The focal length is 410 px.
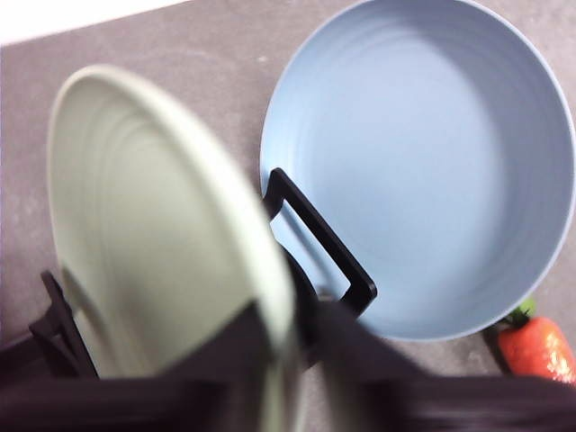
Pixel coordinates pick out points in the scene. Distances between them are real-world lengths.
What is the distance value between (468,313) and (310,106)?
163 millimetres

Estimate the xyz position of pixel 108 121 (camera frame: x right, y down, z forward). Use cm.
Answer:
(-8.5, -4.3, 18.7)

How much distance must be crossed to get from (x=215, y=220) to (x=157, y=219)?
0.113 ft

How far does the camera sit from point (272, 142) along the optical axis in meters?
0.30

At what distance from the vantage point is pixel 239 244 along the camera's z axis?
0.14 m

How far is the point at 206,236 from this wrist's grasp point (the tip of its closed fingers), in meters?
0.04

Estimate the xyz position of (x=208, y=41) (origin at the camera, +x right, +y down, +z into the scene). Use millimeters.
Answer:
(-99, -200, 470)

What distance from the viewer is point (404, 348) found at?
11.81 inches

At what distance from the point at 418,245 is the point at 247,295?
0.15 m

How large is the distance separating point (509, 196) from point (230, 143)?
0.25 meters

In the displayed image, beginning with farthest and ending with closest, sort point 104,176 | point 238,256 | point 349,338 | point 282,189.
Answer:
point 282,189, point 104,176, point 238,256, point 349,338

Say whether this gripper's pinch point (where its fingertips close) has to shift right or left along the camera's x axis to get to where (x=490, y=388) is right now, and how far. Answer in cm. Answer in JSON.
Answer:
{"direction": "right", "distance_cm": 2.7}

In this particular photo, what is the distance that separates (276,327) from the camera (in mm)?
112

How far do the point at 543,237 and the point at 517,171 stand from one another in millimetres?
35

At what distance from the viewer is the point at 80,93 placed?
0.669 feet

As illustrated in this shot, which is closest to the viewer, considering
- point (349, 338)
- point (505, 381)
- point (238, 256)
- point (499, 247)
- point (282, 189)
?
point (505, 381)

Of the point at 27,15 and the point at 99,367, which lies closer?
the point at 99,367

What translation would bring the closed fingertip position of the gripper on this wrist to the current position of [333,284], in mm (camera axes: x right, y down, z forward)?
(26, 20, 146)

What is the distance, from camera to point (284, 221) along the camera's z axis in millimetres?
310

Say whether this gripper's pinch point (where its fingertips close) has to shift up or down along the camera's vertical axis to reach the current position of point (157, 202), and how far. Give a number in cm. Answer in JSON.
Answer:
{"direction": "up", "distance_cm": 3.2}

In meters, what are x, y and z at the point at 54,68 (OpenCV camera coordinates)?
(-0.240, -0.148, 0.410)

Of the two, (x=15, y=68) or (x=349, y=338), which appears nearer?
(x=349, y=338)

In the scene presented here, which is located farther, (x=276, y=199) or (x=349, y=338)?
(x=276, y=199)

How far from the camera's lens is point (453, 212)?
23.6 centimetres

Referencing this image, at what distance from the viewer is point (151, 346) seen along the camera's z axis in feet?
0.60

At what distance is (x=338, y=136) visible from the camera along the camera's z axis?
10.92 inches

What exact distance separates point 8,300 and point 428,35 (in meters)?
0.32
